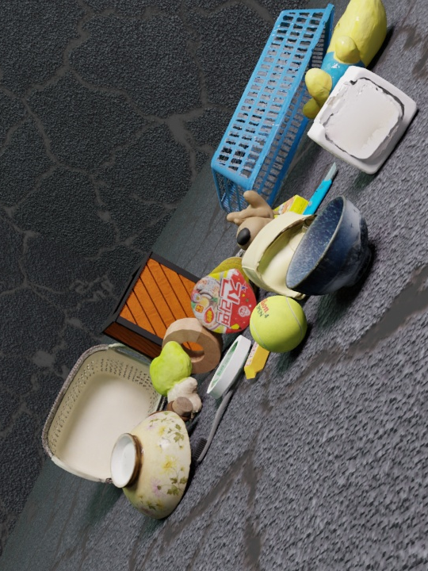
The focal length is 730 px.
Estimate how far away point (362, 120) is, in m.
0.831
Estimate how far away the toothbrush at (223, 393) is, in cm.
97.1
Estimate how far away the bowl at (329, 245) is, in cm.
77.7
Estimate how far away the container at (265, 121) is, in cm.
128.4
